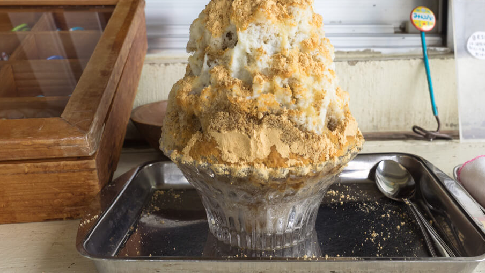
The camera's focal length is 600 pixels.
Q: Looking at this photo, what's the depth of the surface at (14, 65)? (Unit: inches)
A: About 21.9 in from the camera.
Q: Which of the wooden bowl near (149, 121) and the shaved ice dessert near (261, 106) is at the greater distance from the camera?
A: The farther one is the wooden bowl.
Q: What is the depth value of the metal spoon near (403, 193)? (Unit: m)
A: I'd say 0.522 m.
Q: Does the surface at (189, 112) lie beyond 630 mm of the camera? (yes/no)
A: No
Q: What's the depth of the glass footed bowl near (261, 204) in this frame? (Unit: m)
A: Approximately 0.419 m.
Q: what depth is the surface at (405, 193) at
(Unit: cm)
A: 52.2 cm or so.
